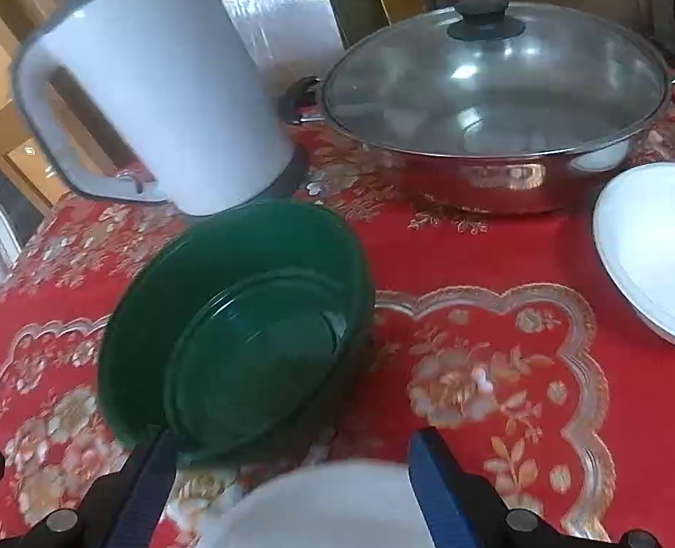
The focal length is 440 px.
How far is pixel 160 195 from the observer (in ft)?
1.223

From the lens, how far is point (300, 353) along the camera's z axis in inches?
10.60

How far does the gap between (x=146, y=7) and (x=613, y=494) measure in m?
0.391

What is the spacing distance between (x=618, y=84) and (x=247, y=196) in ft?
1.029

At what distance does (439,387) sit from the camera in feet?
0.742

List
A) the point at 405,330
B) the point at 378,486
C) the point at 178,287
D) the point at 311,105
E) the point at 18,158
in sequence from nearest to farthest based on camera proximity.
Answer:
the point at 378,486, the point at 405,330, the point at 178,287, the point at 311,105, the point at 18,158

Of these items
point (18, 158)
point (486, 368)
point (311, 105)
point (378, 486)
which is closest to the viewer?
point (378, 486)

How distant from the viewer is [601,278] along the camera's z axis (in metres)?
0.233

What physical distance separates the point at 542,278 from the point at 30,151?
1224mm

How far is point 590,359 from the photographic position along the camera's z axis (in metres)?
0.205

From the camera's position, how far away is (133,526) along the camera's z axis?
2.96 inches

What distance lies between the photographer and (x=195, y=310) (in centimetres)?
30.0

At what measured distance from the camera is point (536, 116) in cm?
32.2

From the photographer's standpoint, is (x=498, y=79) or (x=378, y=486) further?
(x=498, y=79)

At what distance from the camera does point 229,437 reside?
0.244 metres

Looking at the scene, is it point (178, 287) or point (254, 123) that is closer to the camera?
point (178, 287)

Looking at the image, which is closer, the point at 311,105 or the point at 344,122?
the point at 344,122

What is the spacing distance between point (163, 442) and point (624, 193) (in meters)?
0.256

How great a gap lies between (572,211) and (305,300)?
0.637 ft

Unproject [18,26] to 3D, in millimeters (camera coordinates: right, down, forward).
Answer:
(-693, -597, 692)

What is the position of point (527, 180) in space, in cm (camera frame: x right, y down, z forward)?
(10.9, -5.5, 23.2)

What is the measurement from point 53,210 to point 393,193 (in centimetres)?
58.5

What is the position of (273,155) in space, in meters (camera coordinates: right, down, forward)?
(-0.053, -0.102, 0.366)
